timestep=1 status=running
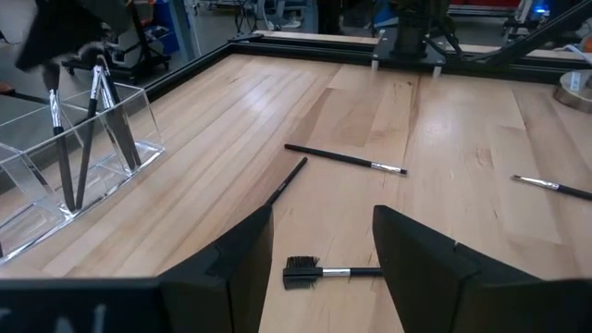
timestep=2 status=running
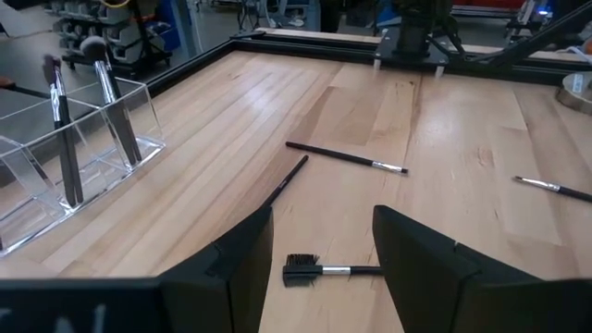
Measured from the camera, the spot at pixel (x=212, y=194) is 297mm away.
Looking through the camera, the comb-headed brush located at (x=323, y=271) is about 225mm away.
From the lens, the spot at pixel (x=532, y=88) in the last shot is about 469mm away.
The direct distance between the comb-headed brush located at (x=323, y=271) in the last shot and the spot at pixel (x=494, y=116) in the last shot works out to 338mm.
